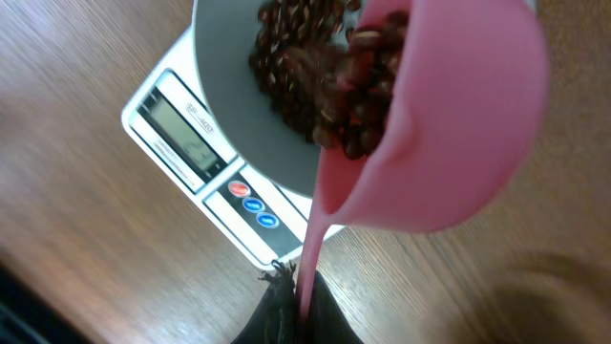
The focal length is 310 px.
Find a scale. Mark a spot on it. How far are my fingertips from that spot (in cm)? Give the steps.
Where the fingertips would meet: at (302, 285), depth ≈ 9.5 cm
Scale: at (260, 213), depth ≈ 21.3 cm
Ahead = object depth - fingertip depth = 21.3 - 9.5 = 11.8 cm
Right of the fingertips ≈ -2.9 cm
Down from the fingertips ≈ -0.6 cm
Straight-line distance = sqrt(ahead^2 + right^2 + down^2) = sqrt(11.8^2 + (-2.9)^2 + (-0.6)^2) = 12.2 cm
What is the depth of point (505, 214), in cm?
20.9
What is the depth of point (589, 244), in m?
0.208
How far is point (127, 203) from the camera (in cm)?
24.9
